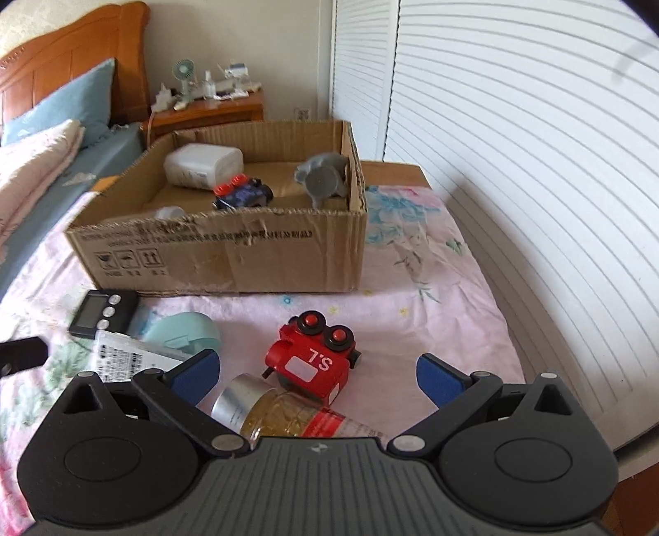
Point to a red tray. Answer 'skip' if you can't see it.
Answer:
skip
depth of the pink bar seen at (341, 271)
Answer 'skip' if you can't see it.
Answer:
skip
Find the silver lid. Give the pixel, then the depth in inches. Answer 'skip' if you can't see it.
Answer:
(237, 400), 5.7 in
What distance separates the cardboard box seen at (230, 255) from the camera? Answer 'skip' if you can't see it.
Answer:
Looking through the camera, the cardboard box seen at (230, 255) is about 8.4 in away.
